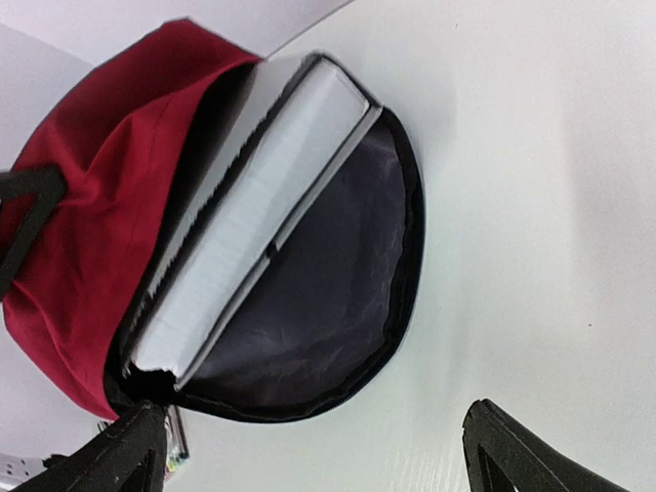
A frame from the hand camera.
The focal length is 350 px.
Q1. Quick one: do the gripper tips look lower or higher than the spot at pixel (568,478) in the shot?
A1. higher

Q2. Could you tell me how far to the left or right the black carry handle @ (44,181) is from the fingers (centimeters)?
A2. 14 cm to the left

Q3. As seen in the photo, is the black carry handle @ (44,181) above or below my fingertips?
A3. above

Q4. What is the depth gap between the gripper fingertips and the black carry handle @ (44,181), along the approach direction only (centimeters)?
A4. 8 cm

